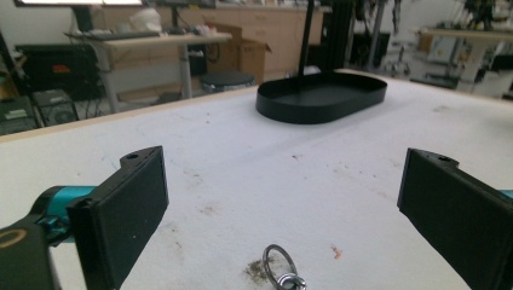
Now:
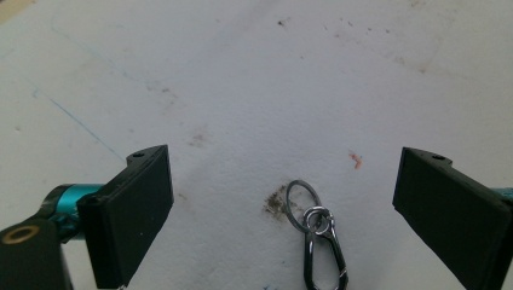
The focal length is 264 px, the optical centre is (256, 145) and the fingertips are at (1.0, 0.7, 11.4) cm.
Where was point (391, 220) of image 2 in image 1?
out of view
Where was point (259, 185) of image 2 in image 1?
[246, 251]
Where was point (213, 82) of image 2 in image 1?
[233, 178]
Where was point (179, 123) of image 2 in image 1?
[197, 197]
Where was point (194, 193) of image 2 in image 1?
[189, 245]
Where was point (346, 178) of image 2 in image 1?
[325, 264]
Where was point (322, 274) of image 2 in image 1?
out of view
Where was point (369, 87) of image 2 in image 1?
[355, 205]
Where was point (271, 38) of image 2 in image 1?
[285, 163]
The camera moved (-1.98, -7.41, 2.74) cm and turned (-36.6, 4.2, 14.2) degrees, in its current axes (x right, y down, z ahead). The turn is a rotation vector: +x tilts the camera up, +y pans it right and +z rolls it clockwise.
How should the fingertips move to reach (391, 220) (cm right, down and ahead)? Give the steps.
Match in image 1: out of view, so can't triangulate
Depth ≈ 15.3 cm
Right of the camera = (x - centre x) * depth / focal length = (391 - 256) * 15.3 / 264 = 7.8 cm
Down from the camera = (y - centre y) * depth / focal length = (220 - 145) * 15.3 / 264 = 4.3 cm
Offset = (right, down, depth) - fingertips = (7.8, 4.3, 15.3) - (1.0, 0.7, 11.4) = (6.8, 3.6, 3.9) cm
Between the fingers? no
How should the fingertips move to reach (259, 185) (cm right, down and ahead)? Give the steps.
Match in image 1: (246, 251)
Lens distortion: small
With the camera's turn undone = (246, 251) rotated by (36.6, -4.2, -14.2) degrees = (231, 79)
Shift in y = 79 - 185 = -106 px
Pixels from centre = 79 - 145 = -66 px
Depth = (focal length * move down - pixels from centre * move ahead) / shift = (264 * (-7.41) - (-66) * 2.74) / (-106) = (-1956.24 - (-180.84)) / (-106) = -1775.4 / (-106) = 16.7 cm
Right of the camera = (x - centre x) * depth / focal length = (259 - 256) * 16.7 / 264 = 0.2 cm
Down from the camera = (y - centre y) * depth / focal length = (185 - 145) * 16.7 / 264 = 2.5 cm
Offset = (right, down, depth) - fingertips = (0.2, 2.5, 16.7) - (1.0, 0.7, 11.4) = (-0.8, 1.8, 5.3) cm
Between the fingers? no
